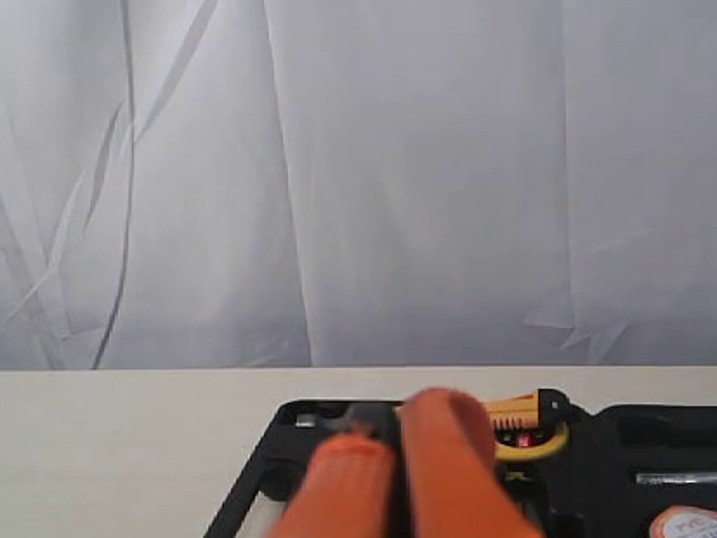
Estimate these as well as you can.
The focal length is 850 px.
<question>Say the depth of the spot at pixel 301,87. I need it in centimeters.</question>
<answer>75 centimeters</answer>
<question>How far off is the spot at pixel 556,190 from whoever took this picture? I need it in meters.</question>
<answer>0.72 meters</answer>
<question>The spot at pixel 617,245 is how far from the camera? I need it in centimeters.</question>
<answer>72 centimeters</answer>
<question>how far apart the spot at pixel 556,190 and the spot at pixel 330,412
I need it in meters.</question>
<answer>0.27 meters</answer>
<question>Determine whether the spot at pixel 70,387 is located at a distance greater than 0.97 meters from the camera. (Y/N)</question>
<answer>N</answer>
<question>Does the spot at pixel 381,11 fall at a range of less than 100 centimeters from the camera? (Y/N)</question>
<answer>Y</answer>
